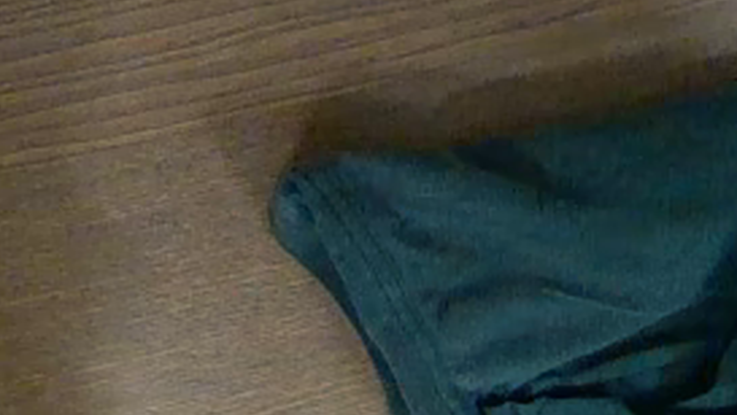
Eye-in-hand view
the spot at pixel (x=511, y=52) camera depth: 30 centimeters.
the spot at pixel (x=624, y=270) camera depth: 30 centimeters.
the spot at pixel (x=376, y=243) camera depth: 29 centimeters.
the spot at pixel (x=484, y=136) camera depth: 31 centimeters.
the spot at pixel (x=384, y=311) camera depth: 29 centimeters.
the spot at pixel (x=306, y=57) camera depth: 30 centimeters.
